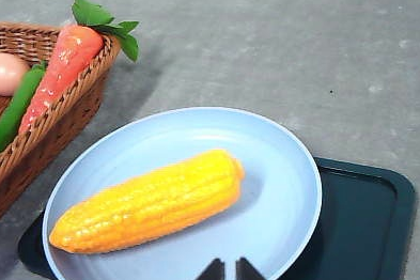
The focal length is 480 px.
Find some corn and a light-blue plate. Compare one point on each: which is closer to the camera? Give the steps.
Corn: at (150, 202), depth ≈ 31.8 cm
Light-blue plate: at (289, 181), depth ≈ 36.3 cm
Comparison: 31.8 < 36.3
Closer: corn
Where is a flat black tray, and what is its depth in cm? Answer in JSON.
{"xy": [363, 255], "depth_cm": 32.2}
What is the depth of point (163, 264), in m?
0.331
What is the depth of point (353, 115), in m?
0.431
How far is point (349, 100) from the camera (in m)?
0.446
